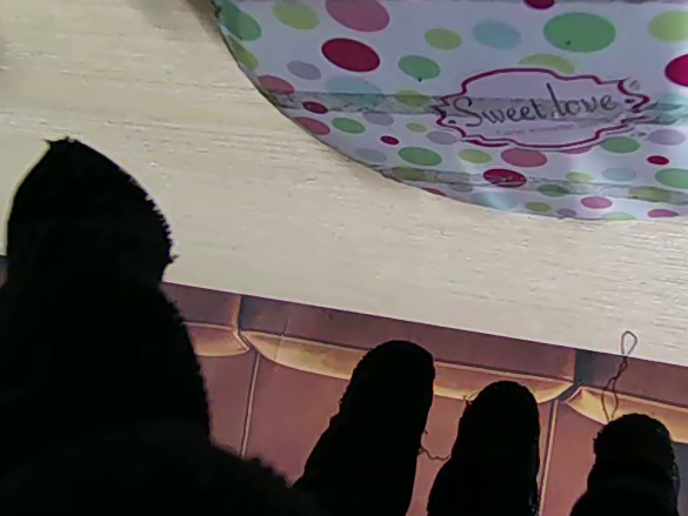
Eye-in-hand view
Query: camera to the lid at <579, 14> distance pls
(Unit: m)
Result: Estimated at 0.098 m.
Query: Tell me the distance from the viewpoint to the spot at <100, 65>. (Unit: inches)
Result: Depth: 7.3 in.
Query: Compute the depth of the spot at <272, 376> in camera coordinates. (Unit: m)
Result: I'd say 0.755 m.
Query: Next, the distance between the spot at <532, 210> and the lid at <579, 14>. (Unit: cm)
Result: The distance is about 9.3 cm.
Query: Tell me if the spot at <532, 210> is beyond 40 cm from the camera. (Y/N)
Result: N
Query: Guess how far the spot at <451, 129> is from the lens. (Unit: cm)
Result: Roughly 14.5 cm from the viewpoint.
